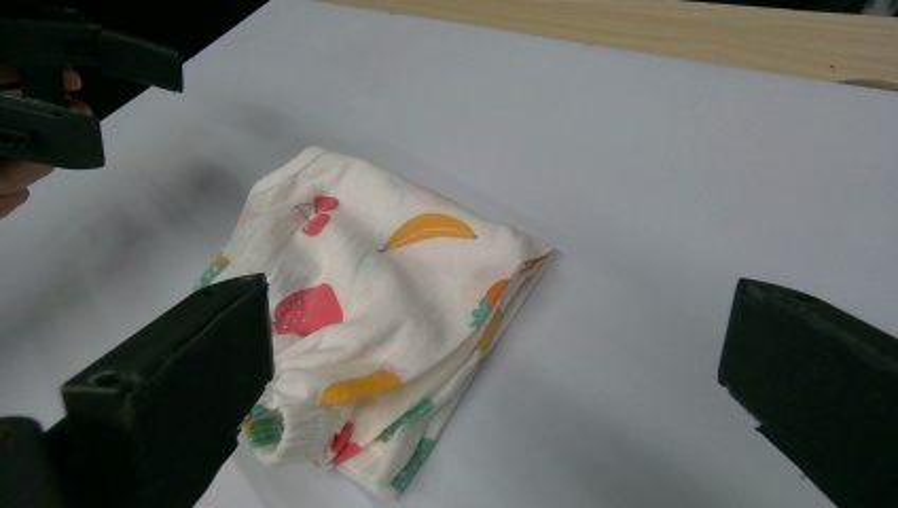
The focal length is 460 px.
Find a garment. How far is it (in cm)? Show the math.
Pixel: (382, 305)
Edge pixels: (262, 462), (423, 188)
Size in pixels = √((423 − 262)² + (462 − 188)²) = 318 px
True size ≈ 13.9 cm
Depth = focal length × true size ÷ size in pixels = 460 × 13.9 ÷ 318 = 20.1 cm
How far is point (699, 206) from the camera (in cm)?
20.4
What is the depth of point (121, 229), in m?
0.330
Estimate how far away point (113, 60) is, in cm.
25.8
